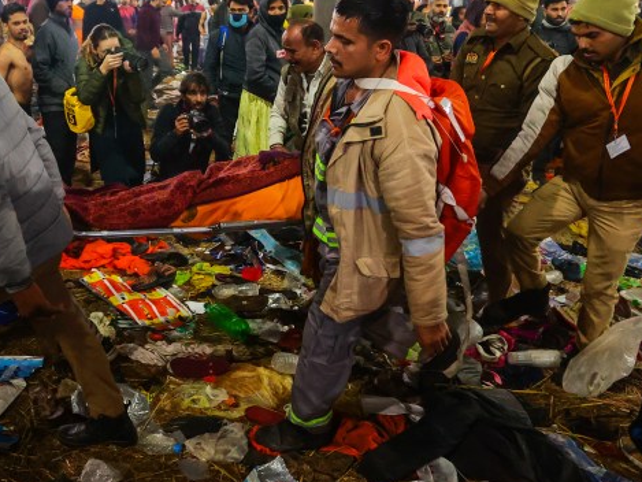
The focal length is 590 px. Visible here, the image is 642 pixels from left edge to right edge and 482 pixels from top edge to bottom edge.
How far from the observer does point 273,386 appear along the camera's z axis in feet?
12.3

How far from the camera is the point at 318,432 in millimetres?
3272

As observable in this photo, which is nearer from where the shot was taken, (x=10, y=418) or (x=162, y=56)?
(x=10, y=418)

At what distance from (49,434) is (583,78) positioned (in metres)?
3.61

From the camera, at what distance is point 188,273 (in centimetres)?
494

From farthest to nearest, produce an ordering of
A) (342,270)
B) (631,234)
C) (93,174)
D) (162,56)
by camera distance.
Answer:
1. (162,56)
2. (93,174)
3. (631,234)
4. (342,270)

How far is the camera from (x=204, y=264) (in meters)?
5.12

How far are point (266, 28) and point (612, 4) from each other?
3538mm

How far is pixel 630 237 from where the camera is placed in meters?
3.93

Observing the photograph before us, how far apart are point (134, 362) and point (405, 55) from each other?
2540 millimetres

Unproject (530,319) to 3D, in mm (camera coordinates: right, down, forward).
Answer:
(1366, 507, 4527)

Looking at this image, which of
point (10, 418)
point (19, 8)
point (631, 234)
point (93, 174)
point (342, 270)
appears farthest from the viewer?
point (93, 174)

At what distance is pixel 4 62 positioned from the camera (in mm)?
4784

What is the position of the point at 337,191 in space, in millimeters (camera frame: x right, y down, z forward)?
(55, -219, 2584)

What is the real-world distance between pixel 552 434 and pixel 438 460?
726 millimetres

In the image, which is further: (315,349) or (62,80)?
(62,80)

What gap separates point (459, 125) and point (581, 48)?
52.1 inches

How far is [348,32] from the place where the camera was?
7.98ft

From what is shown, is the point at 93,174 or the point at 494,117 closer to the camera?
the point at 494,117

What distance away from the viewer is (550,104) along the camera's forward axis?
12.4 ft

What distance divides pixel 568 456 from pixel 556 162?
543cm

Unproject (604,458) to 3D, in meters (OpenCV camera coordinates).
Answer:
(1.38, 1.07, 3.54)

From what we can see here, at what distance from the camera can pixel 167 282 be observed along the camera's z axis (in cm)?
478
